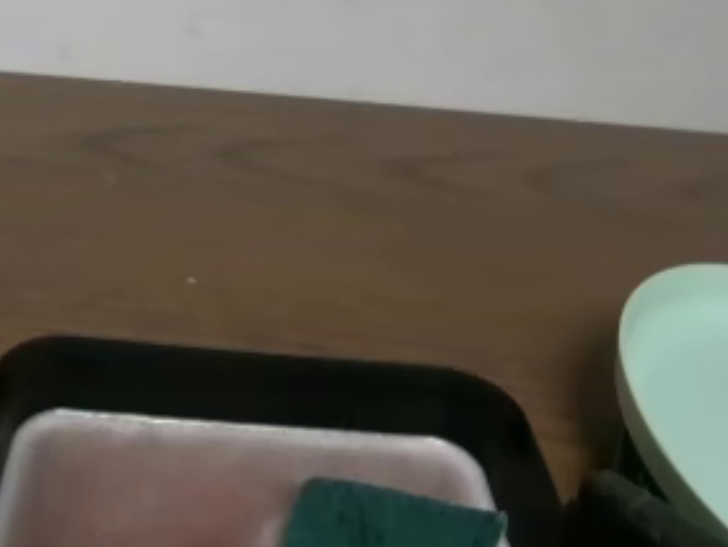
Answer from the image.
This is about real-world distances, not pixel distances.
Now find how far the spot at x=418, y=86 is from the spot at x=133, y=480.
Around 40.1 cm
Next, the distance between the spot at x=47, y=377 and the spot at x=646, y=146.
Around 48.1 cm
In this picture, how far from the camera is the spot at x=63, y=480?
Around 28.3 cm
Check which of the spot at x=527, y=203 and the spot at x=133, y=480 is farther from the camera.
The spot at x=527, y=203
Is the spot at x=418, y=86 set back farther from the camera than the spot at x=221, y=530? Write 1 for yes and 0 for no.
1
